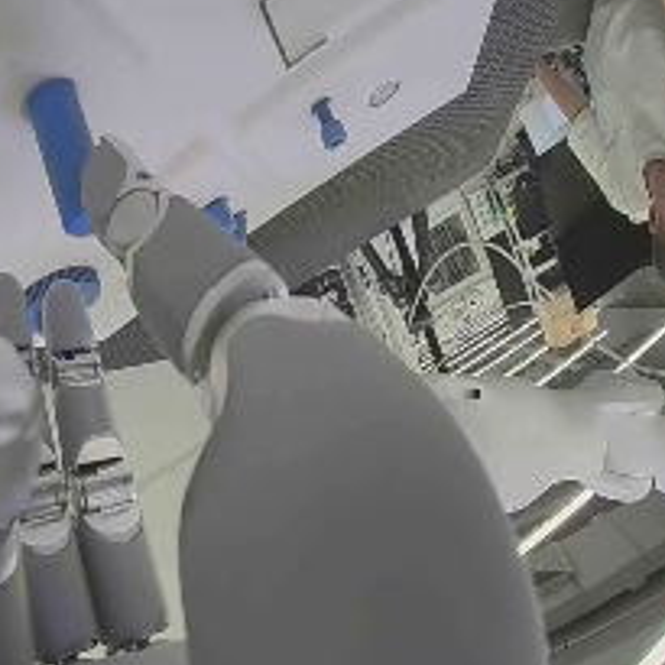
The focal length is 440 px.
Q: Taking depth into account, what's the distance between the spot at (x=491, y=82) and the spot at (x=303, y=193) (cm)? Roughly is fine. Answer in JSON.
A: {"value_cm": 20}
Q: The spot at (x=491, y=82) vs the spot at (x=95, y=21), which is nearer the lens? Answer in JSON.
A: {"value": "spot at (x=95, y=21)"}
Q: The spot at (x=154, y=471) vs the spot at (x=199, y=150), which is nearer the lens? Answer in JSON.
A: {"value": "spot at (x=199, y=150)"}
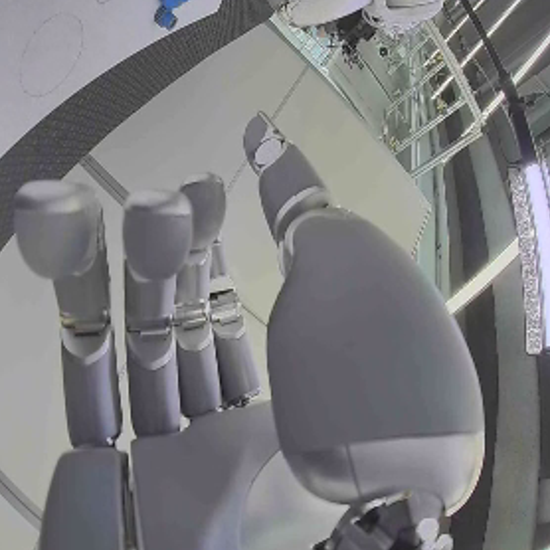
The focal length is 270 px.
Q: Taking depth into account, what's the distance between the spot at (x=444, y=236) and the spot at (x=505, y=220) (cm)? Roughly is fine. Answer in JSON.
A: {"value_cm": 53}
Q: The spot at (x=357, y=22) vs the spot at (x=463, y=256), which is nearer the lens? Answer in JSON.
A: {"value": "spot at (x=357, y=22)"}
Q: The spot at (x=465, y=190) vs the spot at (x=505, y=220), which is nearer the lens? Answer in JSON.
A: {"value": "spot at (x=505, y=220)"}
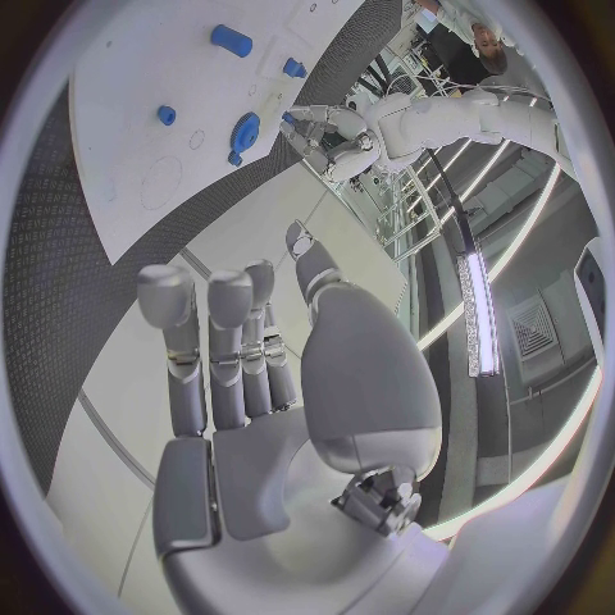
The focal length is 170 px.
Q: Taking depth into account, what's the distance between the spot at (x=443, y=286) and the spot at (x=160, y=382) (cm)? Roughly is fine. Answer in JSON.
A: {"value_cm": 282}
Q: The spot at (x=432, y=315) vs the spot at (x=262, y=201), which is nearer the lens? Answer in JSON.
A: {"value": "spot at (x=262, y=201)"}
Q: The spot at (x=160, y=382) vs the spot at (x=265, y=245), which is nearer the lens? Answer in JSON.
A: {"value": "spot at (x=160, y=382)"}
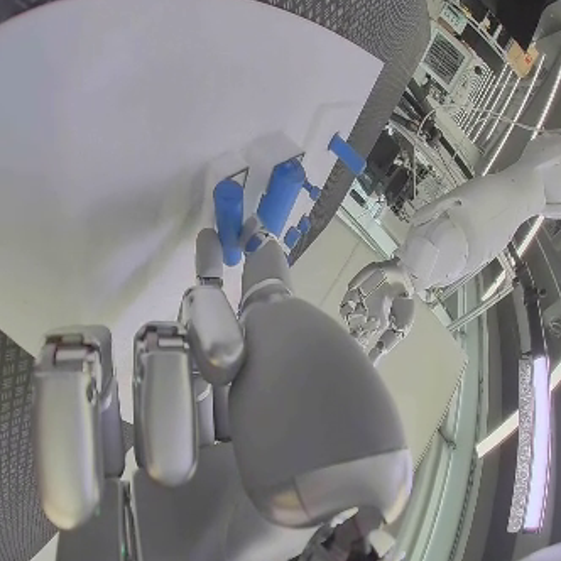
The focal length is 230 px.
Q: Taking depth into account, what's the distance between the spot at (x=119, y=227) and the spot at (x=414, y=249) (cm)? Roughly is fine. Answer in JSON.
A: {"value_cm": 39}
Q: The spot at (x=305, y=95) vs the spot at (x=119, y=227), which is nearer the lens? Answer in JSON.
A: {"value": "spot at (x=119, y=227)"}
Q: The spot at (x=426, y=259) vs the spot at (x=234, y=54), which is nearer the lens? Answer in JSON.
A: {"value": "spot at (x=234, y=54)"}
